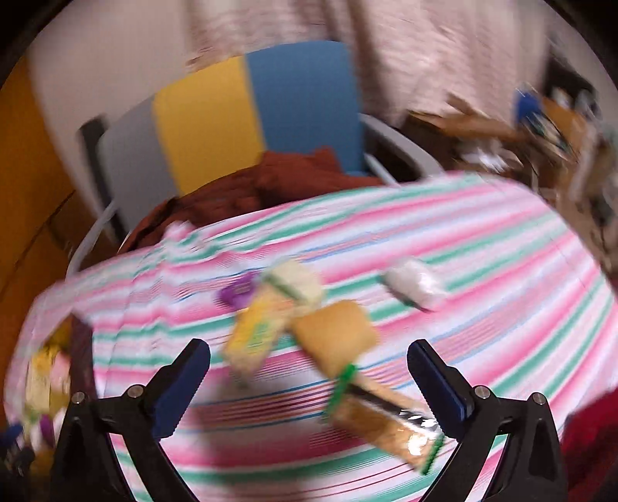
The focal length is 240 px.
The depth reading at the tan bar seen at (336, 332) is 0.182 metres.
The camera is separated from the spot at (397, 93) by 0.601 metres.
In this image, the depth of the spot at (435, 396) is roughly 0.072 metres.
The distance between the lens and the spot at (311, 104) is 0.660 metres.
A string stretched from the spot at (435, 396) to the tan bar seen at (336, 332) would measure 0.113 metres.
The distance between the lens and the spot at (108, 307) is 0.315 metres.
